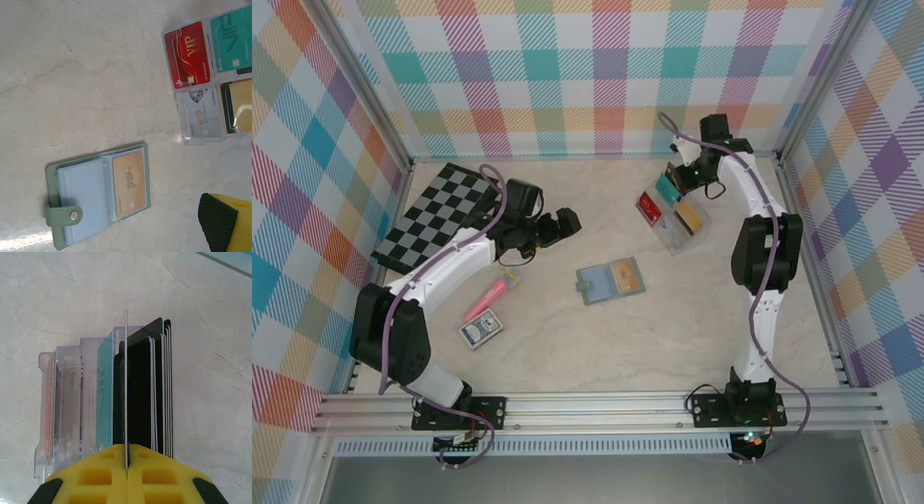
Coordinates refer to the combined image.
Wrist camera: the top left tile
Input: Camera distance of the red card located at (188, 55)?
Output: 32.2cm
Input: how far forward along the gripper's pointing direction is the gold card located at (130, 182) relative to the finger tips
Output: 16.1cm
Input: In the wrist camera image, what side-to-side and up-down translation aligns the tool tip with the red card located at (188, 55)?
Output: 14.6cm to the right; 3.2cm up
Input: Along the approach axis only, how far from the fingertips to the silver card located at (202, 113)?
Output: 25.5cm
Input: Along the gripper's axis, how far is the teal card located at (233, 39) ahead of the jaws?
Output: 27.2cm
